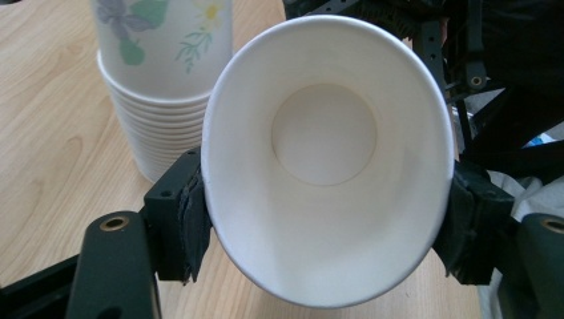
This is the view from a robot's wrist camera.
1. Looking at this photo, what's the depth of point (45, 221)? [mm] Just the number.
191
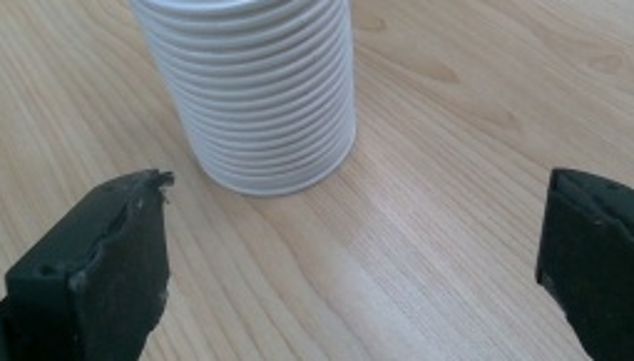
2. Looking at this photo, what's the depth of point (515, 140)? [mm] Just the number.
228
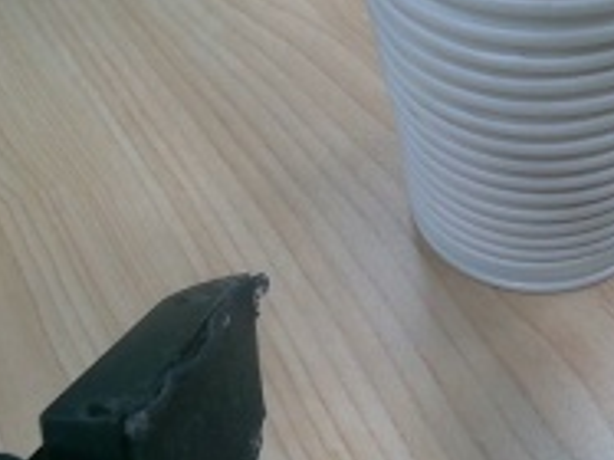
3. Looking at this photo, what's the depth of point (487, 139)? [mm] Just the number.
136
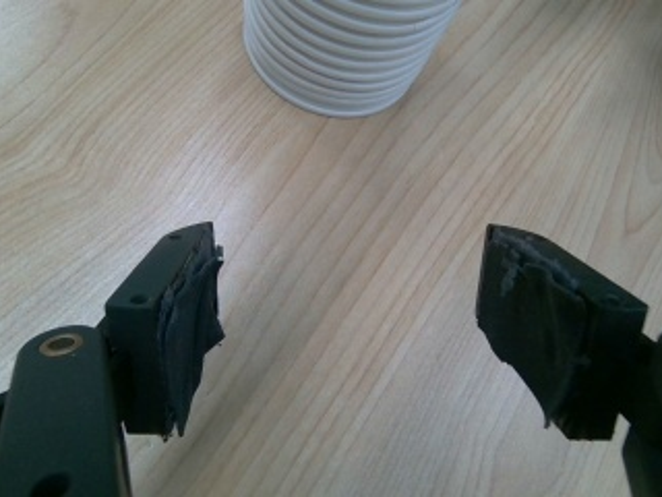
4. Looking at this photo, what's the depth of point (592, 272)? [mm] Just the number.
79
